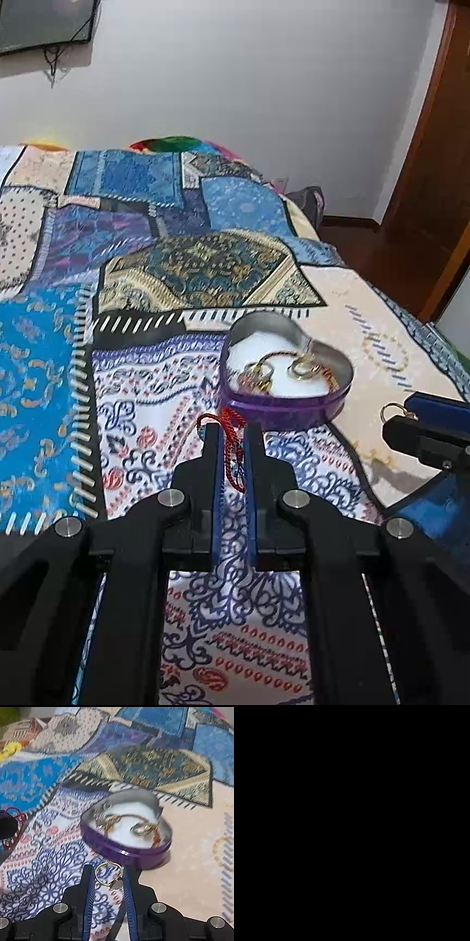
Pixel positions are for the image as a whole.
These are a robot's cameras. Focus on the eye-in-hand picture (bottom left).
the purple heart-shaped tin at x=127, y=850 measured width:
8.8 centimetres
